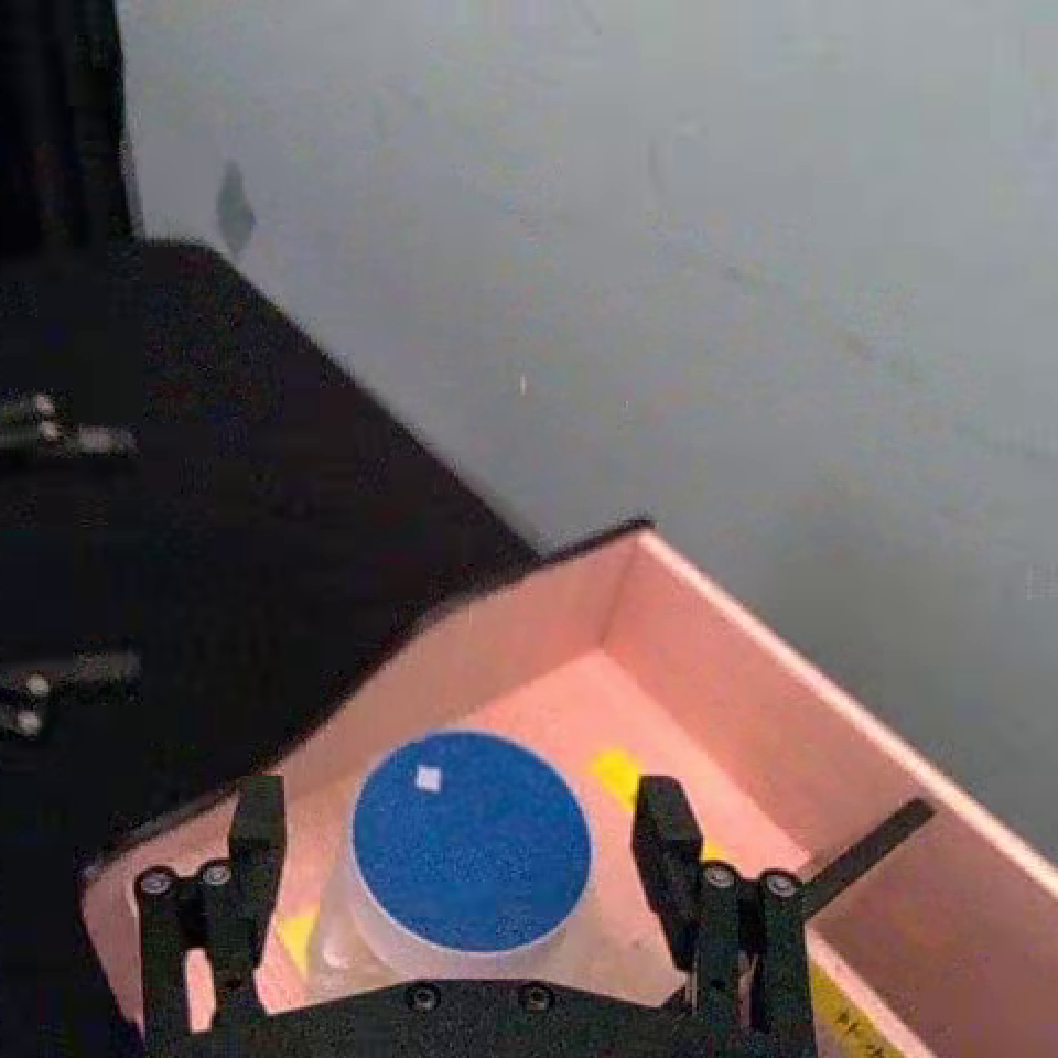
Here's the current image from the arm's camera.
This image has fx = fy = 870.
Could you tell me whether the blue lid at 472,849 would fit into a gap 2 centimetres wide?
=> No
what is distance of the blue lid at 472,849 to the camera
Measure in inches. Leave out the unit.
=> 7.3
